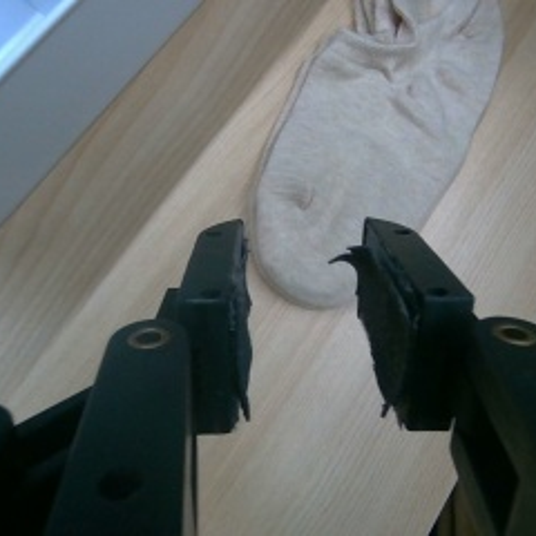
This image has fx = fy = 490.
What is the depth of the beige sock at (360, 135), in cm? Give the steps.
True size ≈ 8.7 cm
Edge pixels: (289, 103), (452, 177)
Size in the image = √((452 - 289)² + (177 - 103)²) = 179 px
Depth = focal length × true size / size in the image = 490 × 8.7 / 179 = 23.8 cm
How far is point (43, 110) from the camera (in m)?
0.159
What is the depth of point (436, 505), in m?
0.208
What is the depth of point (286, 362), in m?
0.206
